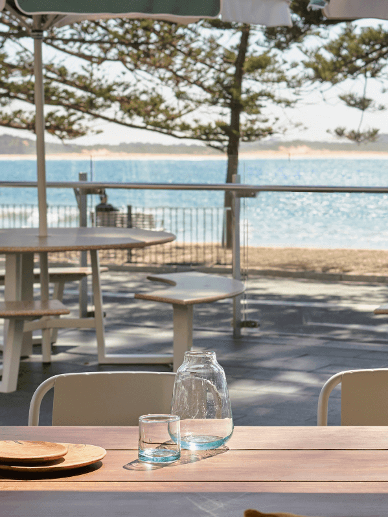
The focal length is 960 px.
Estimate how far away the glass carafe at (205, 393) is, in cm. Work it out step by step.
Edges: (191, 349), (208, 448)
True size ≈ 17.3 cm
Size in the image = √((208 − 191)² + (448 − 349)²) = 100 px
Distance from the camera = focal length × true size / size in the image = 960 × 17.3 / 100 = 166.1 cm
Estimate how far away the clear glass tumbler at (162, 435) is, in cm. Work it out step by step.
Edges: (159, 414), (159, 462)
True size ≈ 8.2 cm
Size in the image = 462 − 414 = 48 px
Distance from the camera = focal length × true size / size in the image = 960 × 8.2 / 48 = 164.0 cm
